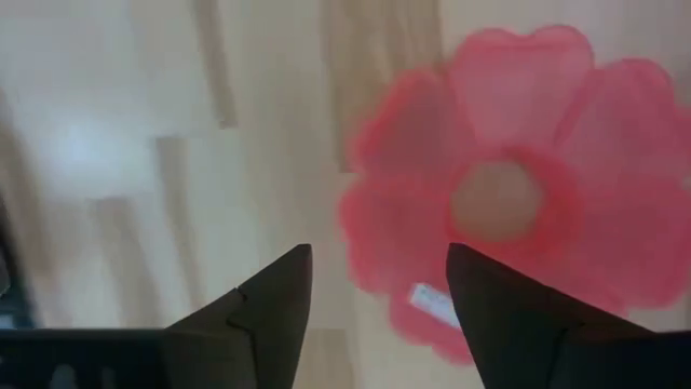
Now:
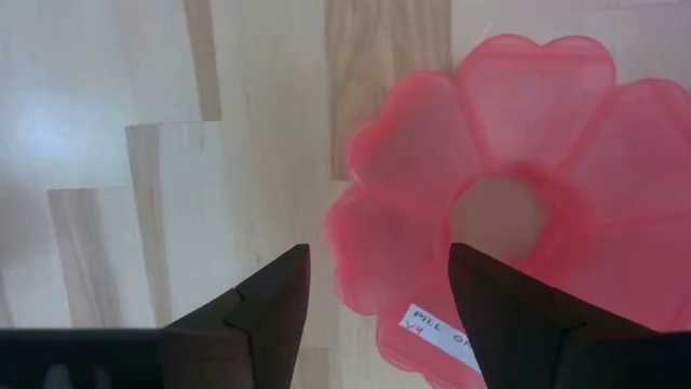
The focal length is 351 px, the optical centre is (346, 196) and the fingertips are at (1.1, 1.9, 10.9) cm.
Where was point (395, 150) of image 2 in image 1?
[396, 142]
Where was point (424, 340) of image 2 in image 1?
[431, 317]
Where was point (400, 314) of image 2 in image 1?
[408, 293]
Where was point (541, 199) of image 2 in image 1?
[535, 178]
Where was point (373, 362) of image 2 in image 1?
[386, 337]
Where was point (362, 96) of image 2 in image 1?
[362, 93]
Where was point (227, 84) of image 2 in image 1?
[239, 92]
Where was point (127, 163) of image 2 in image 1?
[155, 171]
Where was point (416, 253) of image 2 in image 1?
[421, 233]
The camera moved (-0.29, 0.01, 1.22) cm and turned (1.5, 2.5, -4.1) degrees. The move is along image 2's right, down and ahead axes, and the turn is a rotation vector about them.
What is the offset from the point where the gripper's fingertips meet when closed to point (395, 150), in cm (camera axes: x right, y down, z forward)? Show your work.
Same point in image 1: (396, 142)
Lens distortion: small
With the camera's turn undone = (396, 142) rotated by (-1.5, -2.5, 4.1) degrees = (384, 155)
Disparity in x = 384 − 395 = -11 px
Pixels from centre = 384 − 346 = 38 px
Depth = (focal length × move right − pixels from centre × move ahead) / disparity = (351 × (-0.29) − 38 × 1.22) / (-11) = (-101.79 − 46.36) / (-11) = -148.15 / (-11) = 13.5 cm
Right of the camera = (x − centre x) × depth / focal length = (395 − 346) × 13.5 / 351 = 1.9 cm
Down from the camera = (y − centre y) × depth / focal length = (150 − 196) × 13.5 / 351 = -1.8 cm
From the fingertips = (right, down, depth) − fingertips = (1.9, -1.8, 13.5) − (1.1, 1.9, 10.9) = (0.8, -3.7, 2.6) cm
Would closing now pinch that exact spot? no
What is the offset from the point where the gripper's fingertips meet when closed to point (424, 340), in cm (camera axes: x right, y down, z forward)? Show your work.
Same point in image 1: (431, 317)
Lens distortion: small, but the parallax is too slight for a reliable depth
Depth by eye ≈ 13.9 cm
Right of the camera = (x − centre x) × depth / focal length = (424 − 346) × 13.9 / 351 = 3.1 cm
Down from the camera = (y − centre y) × depth / focal length = (340 − 196) × 13.9 / 351 = 5.7 cm
From the fingertips = (right, down, depth) − fingertips = (3.1, 5.7, 13.9) − (1.1, 1.9, 10.9) = (2.0, 3.8, 3.0) cm
Would closing now pinch that exact spot? no
